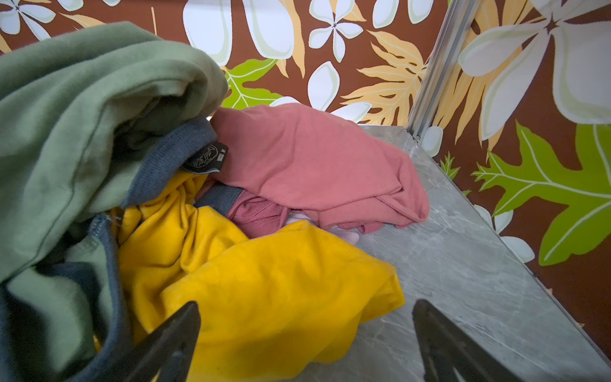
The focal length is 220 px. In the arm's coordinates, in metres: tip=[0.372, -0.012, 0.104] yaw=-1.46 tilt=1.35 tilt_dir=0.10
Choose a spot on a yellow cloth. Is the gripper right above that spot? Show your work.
Yellow cloth: pixel (285, 291)
Spot straight below the gripper: (299, 347)
Error right in the picture ≈ -0.009 m
Error up in the picture ≈ 0.025 m
Picture right, in the arm's axes = (cos(yaw), sin(yaw)) = (cos(-1.46), sin(-1.46)) = (0.111, -0.994)
Picture up, in the arm's axes = (-sin(yaw), cos(yaw)) = (0.994, 0.111)
Move = error right × picture right + error up × picture up = -0.009 × (0.111, -0.994) + 0.025 × (0.994, 0.111) = (0.024, 0.012) m
New position = tip + move = (0.372, -0.012) + (0.024, 0.012) = (0.396, 0.000) m
Length of the move = √(0.024² + 0.012²) = 0.027 m
Lined up (within 0.02 m)? 0.027 ≥ 0.02, so no
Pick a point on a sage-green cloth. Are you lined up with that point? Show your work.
Sage-green cloth: pixel (100, 88)
Spot straight below the gripper: (299, 347)
Error right in the picture ≈ -0.084 m
Error up in the picture ≈ 0.051 m
Picture right, in the arm's axes = (cos(yaw), sin(yaw)) = (cos(-1.46), sin(-1.46)) = (0.111, -0.994)
Picture up, in the arm's axes = (-sin(yaw), cos(yaw)) = (0.994, 0.111)
Move = error right × picture right + error up × picture up = -0.084 × (0.111, -0.994) + 0.051 × (0.994, 0.111) = (0.041, 0.089) m
New position = tip + move = (0.372, -0.012) + (0.041, 0.089) = (0.413, 0.077) m
Length of the move = √(0.041² + 0.089²) = 0.098 m
Lined up (within 0.02 m)? 0.098 ≥ 0.02, so no
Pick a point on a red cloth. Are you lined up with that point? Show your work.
Red cloth: pixel (304, 158)
Spot straight below the gripper: (299, 347)
Error right in the picture ≈ 0.003 m
Error up in the picture ≈ 0.156 m
Picture right, in the arm's axes = (cos(yaw), sin(yaw)) = (cos(-1.46), sin(-1.46)) = (0.111, -0.994)
Picture up, in the arm's axes = (-sin(yaw), cos(yaw)) = (0.994, 0.111)
Move = error right × picture right + error up × picture up = 0.003 × (0.111, -0.994) + 0.156 × (0.994, 0.111) = (0.155, 0.014) m
New position = tip + move = (0.372, -0.012) + (0.155, 0.014) = (0.527, 0.002) m
Length of the move = √(0.155² + 0.014²) = 0.156 m
Lined up (within 0.02 m)? 0.156 ≥ 0.02, so no
